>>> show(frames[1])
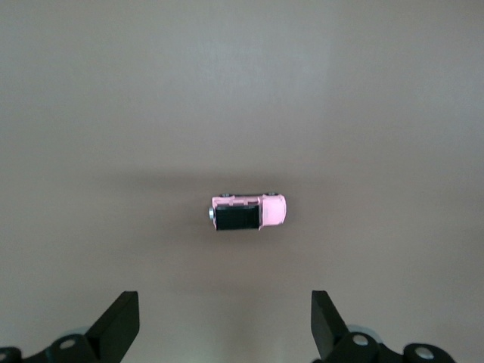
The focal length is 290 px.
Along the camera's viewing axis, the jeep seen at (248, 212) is four hundred seventy-three millimetres out.
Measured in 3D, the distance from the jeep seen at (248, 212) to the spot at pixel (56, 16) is four hundred thirteen millimetres.
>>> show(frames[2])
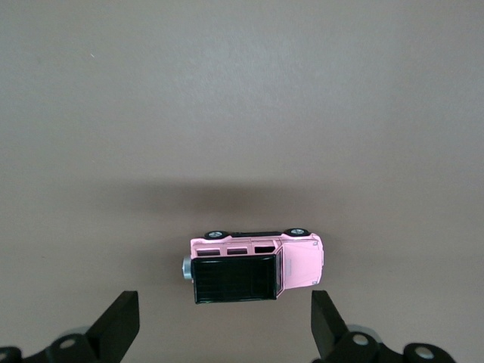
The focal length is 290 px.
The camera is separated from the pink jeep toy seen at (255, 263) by two hundred forty-seven millimetres.
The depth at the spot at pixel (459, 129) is two hundred eighty-one millimetres.
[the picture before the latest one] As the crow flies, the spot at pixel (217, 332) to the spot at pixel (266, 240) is two hundred seventeen millimetres.
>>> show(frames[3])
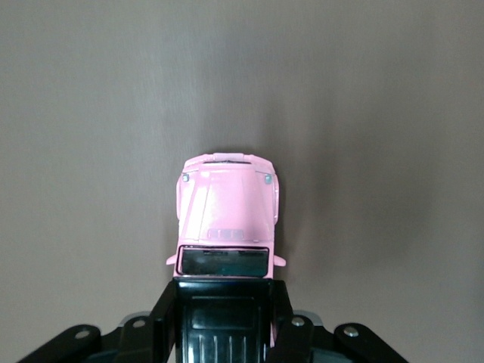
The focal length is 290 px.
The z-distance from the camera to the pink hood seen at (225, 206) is one hundred forty millimetres.
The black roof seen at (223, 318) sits one hundred twenty-eight millimetres from the camera.
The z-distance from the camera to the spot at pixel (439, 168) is one hundred fifty-eight millimetres.
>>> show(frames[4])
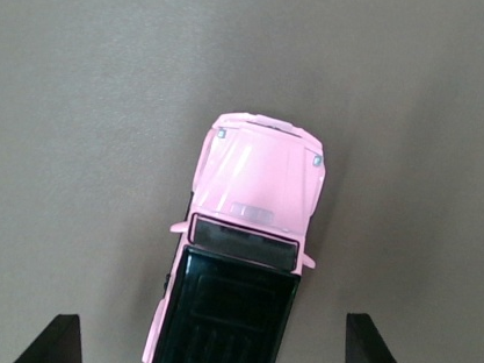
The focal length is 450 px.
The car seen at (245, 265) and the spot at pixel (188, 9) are one hundred eleven millimetres apart.
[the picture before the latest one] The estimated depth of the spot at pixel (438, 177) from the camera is one hundred fifty-nine millimetres.
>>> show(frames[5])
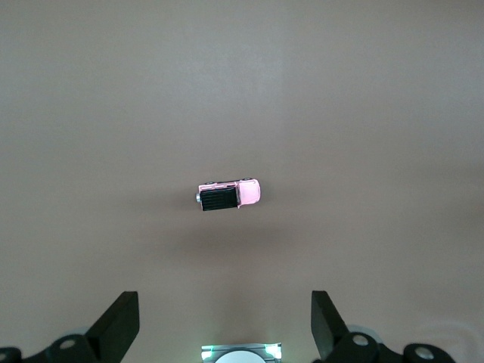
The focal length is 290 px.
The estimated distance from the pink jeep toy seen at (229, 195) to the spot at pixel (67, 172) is three hundred forty-one millimetres.
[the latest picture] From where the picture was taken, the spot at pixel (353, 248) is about six hundred seventy-five millimetres away.
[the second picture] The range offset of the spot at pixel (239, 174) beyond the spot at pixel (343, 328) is one hundred sixty-five millimetres.
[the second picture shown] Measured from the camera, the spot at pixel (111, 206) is two hundred eighty millimetres away.
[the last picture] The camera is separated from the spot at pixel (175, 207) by six hundred thirty-two millimetres.
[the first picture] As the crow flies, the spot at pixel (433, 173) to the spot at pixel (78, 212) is six hundred thirty-four millimetres.
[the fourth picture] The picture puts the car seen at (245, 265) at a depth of one hundred sixty-one millimetres.
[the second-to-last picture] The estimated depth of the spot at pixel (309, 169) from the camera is one hundred seventy-six millimetres.
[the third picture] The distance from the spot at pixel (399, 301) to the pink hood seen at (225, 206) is one hundred nineteen millimetres.
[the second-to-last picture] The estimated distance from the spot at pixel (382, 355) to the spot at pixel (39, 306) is one hundred fifty-four millimetres.
